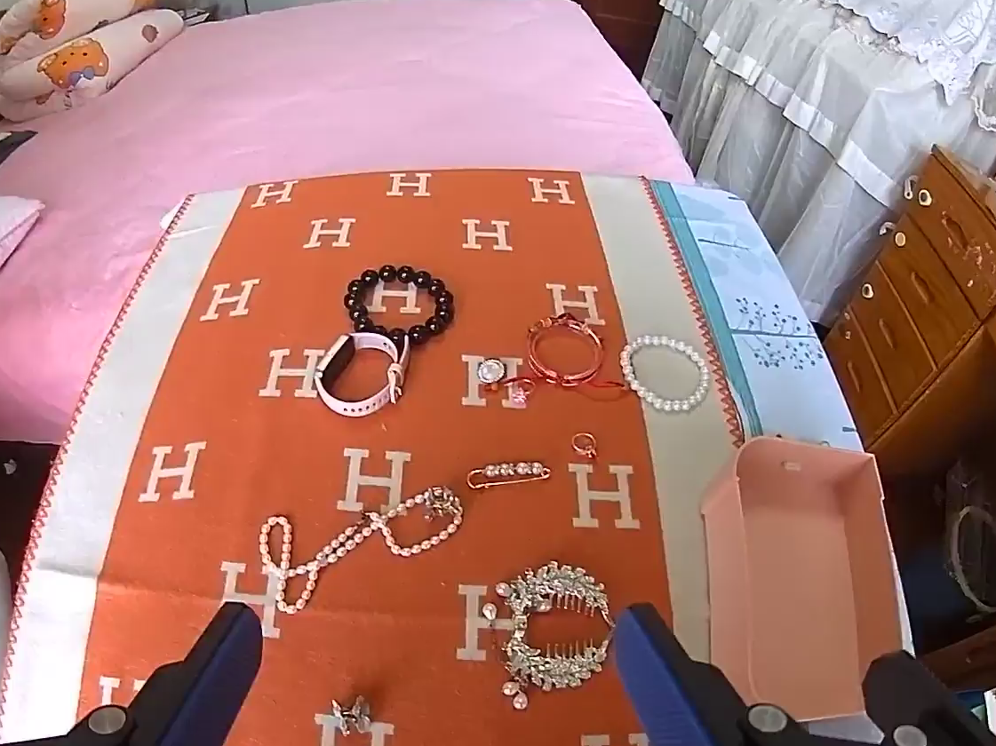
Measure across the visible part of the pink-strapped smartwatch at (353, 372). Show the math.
Actual size ~ 6.3 cm
Edge pixels: (318, 367), (403, 381)
Size in pixels = sqrt((403 - 318)**2 + (381 - 367)**2) = 86 px
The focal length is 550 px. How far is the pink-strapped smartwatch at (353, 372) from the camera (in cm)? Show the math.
Depth = focal length * actual size / size in pixels = 550 * 6.3 / 86 = 40.3 cm
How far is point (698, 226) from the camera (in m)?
0.50
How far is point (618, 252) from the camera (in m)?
0.47
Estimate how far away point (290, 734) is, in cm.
27.8
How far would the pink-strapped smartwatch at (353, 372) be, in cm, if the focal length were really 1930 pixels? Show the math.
Depth = focal length * actual size / size in pixels = 1930 * 6.3 / 86 = 141.4 cm
